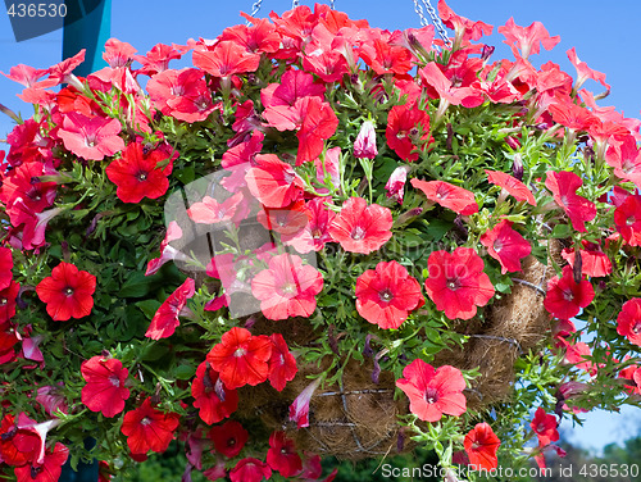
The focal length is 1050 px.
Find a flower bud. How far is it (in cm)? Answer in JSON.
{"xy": [366, 141], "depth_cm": 95.7}
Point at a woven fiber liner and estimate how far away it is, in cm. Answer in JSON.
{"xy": [374, 404], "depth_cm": 101.9}
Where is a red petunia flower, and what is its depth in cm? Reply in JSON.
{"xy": [287, 287], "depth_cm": 92.0}
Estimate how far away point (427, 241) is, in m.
0.98
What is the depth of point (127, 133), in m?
1.05
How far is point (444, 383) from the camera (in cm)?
96.3
